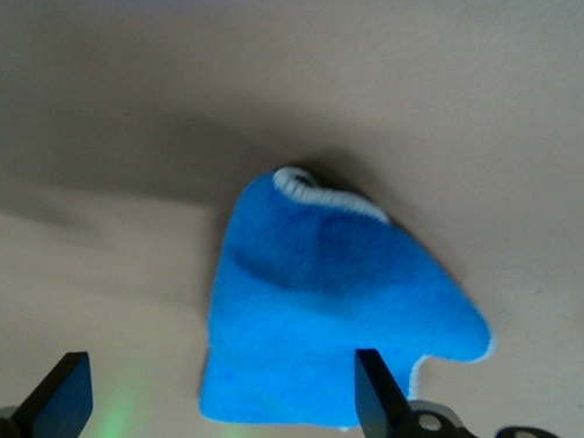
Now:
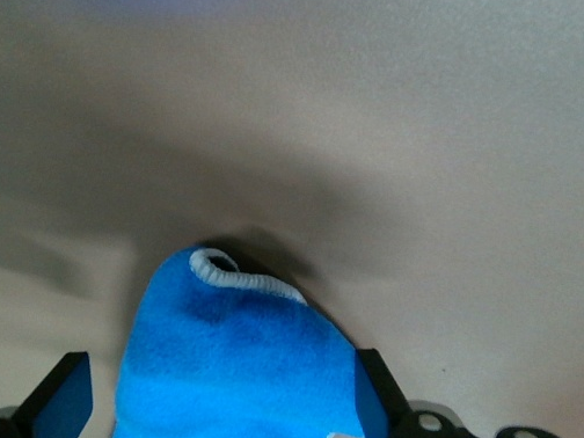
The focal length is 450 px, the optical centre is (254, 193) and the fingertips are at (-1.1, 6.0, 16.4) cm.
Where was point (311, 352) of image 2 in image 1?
[398, 270]
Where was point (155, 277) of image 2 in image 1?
[240, 202]
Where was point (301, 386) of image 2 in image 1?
[391, 304]
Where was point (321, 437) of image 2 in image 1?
[412, 360]
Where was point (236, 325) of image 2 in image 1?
[323, 242]
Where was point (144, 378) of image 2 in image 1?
[236, 301]
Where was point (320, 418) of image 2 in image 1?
[410, 339]
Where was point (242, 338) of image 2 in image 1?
[329, 255]
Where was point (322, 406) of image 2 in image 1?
[412, 325]
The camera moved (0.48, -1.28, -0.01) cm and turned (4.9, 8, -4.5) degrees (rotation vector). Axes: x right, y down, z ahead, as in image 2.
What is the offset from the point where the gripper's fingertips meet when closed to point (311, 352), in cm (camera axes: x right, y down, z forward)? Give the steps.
Same point in image 1: (398, 270)
Lens distortion: small
Without the rotation = (398, 270) rotated by (-4.9, -8, 4.5) degrees = (326, 316)
Disparity in y = 316 - 352 = -36 px
Pixels from centre = 316 - 193 = 123 px
Depth = (focal length × move down - pixels from centre × move ahead) / disparity = (450 × (-1.28) - 123 × (-0.01)) / (-36) = (-576 - (-1.23)) / (-36) = -574.77 / (-36) = 16.0 cm
Right of the camera = (x - centre x) × depth / focal length = (311 - 254) × 16.0 / 450 = 2.0 cm
Down from the camera = (y - centre y) × depth / focal length = (352 - 193) × 16.0 / 450 = 5.7 cm
Offset = (right, down, depth) - fingertips = (2.0, 5.7, 16.0) - (-1.1, 6.0, 16.4) = (3.1, -0.3, -0.4) cm
Would closing now pinch that exact spot? maybe
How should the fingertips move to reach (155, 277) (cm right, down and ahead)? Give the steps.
Same point in image 1: (240, 202)
Lens distortion: small
Without the rotation = (240, 202) rotated by (-4.9, -8, 4.5) degrees = (174, 237)
Disparity in y = 237 - 277 = -40 px
Pixels from centre = 237 - 193 = 44 px
Depth = (focal length × move down - pixels from centre × move ahead) / disparity = (450 × (-1.28) - 44 × (-0.01)) / (-40) = (-576 - (-0.44)) / (-40) = -575.56 / (-40) = 14.4 cm
Right of the camera = (x - centre x) × depth / focal length = (155 - 254) × 14.4 / 450 = -3.2 cm
Down from the camera = (y - centre y) × depth / focal length = (277 - 193) × 14.4 / 450 = 2.7 cm
Offset = (right, down, depth) - fingertips = (-3.2, 2.7, 14.4) - (-1.1, 6.0, 16.4) = (-2.1, -3.3, -2.0) cm
Would closing now pinch that exact spot? no
